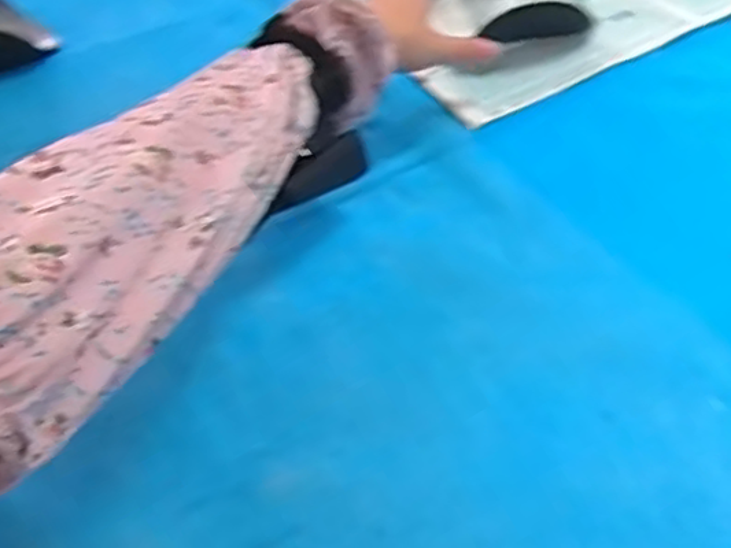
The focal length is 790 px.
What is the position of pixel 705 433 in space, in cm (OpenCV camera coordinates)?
(17.6, 8.3, 39.9)

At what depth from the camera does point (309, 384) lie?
44.4cm

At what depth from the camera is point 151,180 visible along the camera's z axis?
13.22 inches

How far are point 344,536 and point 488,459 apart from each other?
0.080m

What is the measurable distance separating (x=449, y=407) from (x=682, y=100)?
1.037ft

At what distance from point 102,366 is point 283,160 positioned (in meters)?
0.152

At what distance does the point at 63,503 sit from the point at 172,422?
63 mm

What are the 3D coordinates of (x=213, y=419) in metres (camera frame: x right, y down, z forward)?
(-0.080, 0.077, 0.429)

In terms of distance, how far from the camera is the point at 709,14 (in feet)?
2.139

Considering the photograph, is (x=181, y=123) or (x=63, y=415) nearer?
(x=63, y=415)

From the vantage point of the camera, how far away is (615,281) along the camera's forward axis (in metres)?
0.468

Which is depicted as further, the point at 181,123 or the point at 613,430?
the point at 613,430

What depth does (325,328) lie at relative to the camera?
1.544 feet

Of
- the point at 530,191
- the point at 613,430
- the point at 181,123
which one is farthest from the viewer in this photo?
the point at 530,191

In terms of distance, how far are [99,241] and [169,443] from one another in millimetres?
151

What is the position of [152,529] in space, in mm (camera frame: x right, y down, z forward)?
(-101, 122, 388)

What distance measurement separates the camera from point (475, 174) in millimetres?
545

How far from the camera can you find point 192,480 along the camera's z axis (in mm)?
405

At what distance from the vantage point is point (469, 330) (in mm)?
452

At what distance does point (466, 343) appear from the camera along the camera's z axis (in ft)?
1.467

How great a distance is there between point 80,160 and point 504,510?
0.248m

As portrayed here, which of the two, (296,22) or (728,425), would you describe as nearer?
(728,425)

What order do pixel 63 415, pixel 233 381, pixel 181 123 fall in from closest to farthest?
pixel 63 415
pixel 181 123
pixel 233 381
